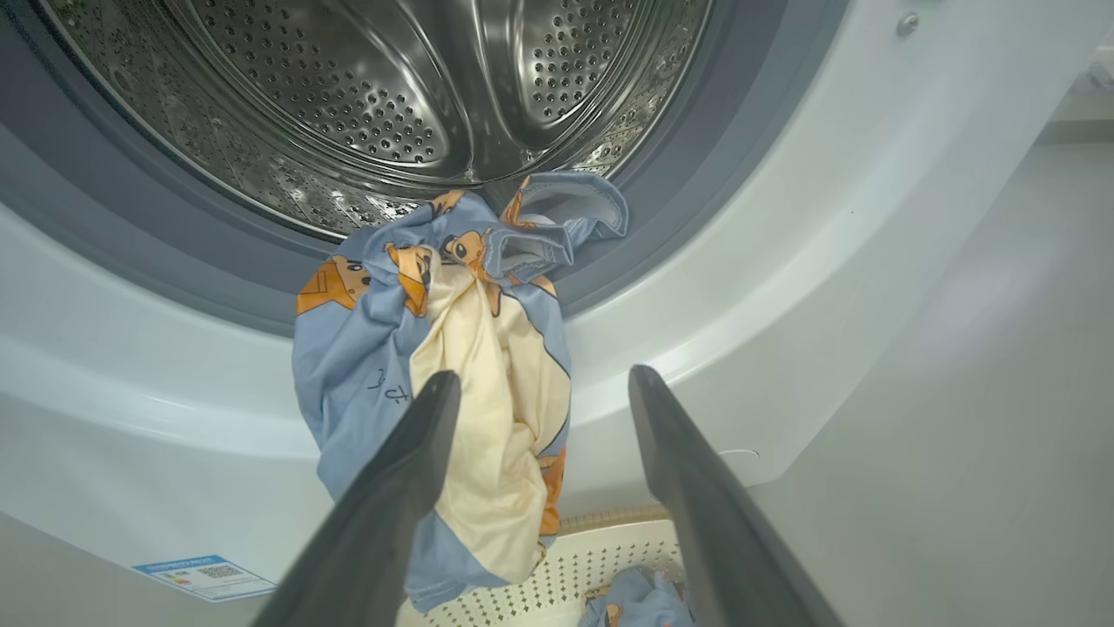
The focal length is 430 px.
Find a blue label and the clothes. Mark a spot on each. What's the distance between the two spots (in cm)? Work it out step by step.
Blue label: at (204, 575), depth ≈ 31.3 cm
Clothes: at (365, 366), depth ≈ 18.4 cm
Offset across the image ≈ 26.2 cm
Depth offset = 31.3 - 18.4 = 12.9 cm
Distance = √(offset across the image² + depth offset²) = √(26.2² + 12.9²) = 29.2 cm
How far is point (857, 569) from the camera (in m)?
0.399
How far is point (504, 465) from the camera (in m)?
0.208
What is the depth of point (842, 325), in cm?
26.5
